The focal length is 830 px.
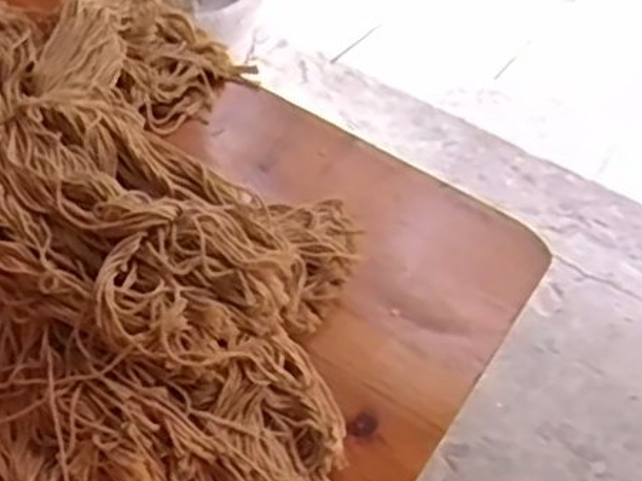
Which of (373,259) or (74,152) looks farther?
(373,259)

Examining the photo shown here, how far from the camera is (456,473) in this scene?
3.992ft

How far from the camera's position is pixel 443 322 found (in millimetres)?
496

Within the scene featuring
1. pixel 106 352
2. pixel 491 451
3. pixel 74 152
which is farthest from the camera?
pixel 491 451

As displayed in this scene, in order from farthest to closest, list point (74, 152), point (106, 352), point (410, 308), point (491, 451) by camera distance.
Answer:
point (491, 451), point (410, 308), point (74, 152), point (106, 352)

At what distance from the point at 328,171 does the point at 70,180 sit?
0.622ft

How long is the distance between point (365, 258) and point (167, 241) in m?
0.133

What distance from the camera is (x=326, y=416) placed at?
1.343ft

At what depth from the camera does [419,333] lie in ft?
1.595

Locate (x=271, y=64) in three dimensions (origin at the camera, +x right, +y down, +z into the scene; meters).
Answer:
(-0.108, -0.353, 1.727)

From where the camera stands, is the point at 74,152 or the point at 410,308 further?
the point at 410,308

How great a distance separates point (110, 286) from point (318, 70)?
1359 mm

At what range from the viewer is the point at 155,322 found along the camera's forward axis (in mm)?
384

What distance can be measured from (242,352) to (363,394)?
0.085 meters

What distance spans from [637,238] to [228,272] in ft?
4.266

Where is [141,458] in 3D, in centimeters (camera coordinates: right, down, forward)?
(-8.2, 10.0, 36.6)

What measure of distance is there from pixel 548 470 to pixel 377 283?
2.836ft

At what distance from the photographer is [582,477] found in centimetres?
125.1

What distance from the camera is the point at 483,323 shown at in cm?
50.5

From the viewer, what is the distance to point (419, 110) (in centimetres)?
167.3

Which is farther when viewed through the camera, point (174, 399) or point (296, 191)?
point (296, 191)

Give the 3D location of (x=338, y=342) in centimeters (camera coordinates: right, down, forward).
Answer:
(0.8, 5.7, 46.6)

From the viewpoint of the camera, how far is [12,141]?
432 mm
